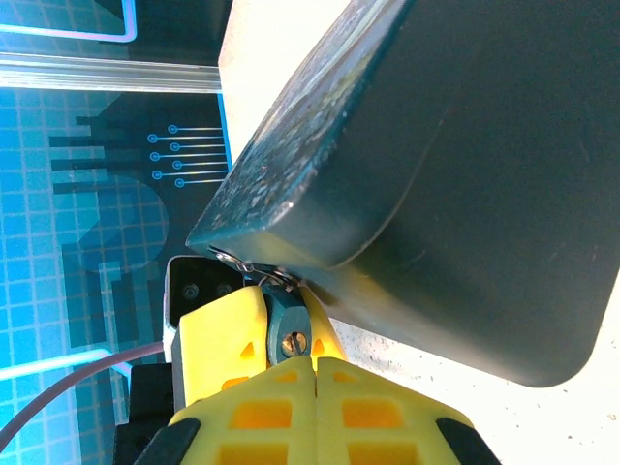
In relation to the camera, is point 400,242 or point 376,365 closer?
point 400,242

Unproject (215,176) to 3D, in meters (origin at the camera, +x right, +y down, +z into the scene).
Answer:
(-0.192, -0.119, 0.758)

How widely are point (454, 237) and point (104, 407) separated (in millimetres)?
723

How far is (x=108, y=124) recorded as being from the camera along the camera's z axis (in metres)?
0.700

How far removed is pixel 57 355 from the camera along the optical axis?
0.609m

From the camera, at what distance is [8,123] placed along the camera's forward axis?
2.105ft

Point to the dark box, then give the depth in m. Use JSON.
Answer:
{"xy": [465, 166], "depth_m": 0.062}

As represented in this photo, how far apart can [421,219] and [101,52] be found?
79.0 centimetres

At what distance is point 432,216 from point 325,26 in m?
0.306

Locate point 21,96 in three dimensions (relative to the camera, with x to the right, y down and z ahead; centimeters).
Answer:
(-50.6, -24.5, 65.6)

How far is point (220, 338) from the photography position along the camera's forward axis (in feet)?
0.392

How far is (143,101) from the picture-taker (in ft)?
2.396

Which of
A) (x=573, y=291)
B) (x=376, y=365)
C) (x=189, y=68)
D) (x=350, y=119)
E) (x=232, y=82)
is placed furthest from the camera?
(x=189, y=68)

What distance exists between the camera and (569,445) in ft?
0.522

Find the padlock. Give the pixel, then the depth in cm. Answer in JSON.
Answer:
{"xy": [281, 312], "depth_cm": 11.5}

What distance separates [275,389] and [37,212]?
0.727 meters

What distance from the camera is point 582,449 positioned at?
154 millimetres

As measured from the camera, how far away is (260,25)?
0.472 metres

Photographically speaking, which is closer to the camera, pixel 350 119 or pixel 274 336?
pixel 350 119

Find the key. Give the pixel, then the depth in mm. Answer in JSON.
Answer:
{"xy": [294, 345], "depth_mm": 116}
